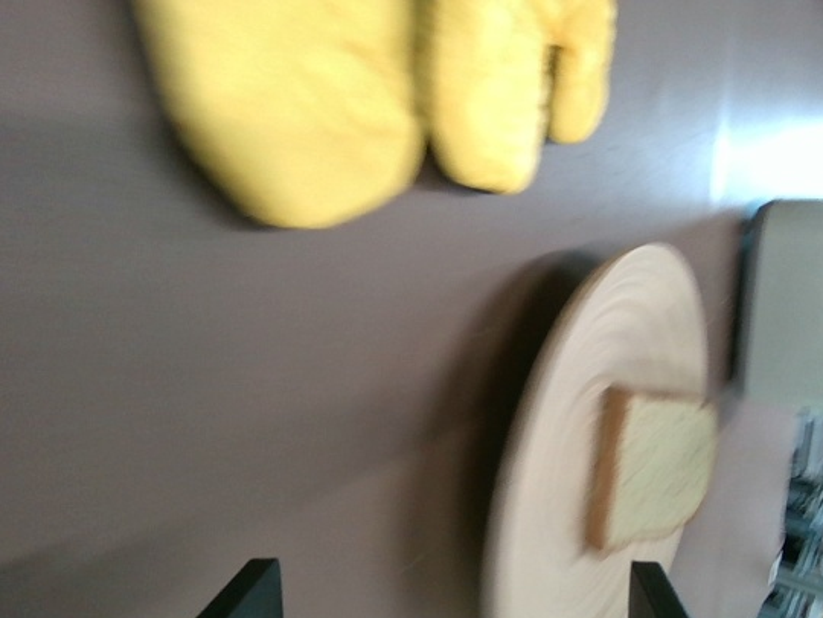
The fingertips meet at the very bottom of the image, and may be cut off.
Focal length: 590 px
Camera view: the bread at (659, 438) left or right of the gripper? Use a full sentence.
Answer:
With respect to the fingers, the bread at (659, 438) is located on the right.
how far do I still have to push forward to be even with the bread at (659, 438)
Use a full sentence.
Answer:
The fingertips would draw level with the bread at (659, 438) after a forward move of 259 millimetres.
